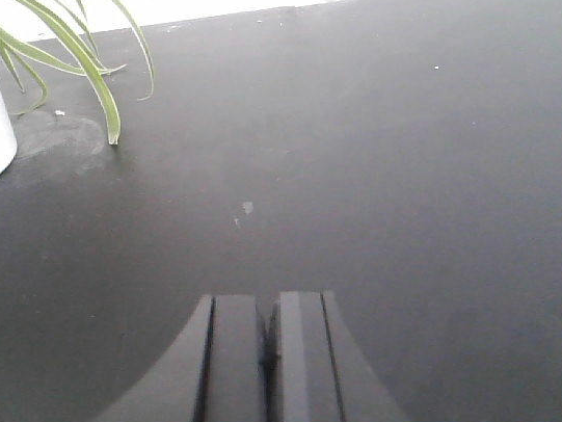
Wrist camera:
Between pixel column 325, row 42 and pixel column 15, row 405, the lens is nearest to pixel column 15, row 405.
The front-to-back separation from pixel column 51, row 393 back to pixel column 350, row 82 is 0.255 meters.
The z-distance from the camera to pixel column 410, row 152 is 0.403 meters.
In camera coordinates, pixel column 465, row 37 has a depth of 0.568 meters.
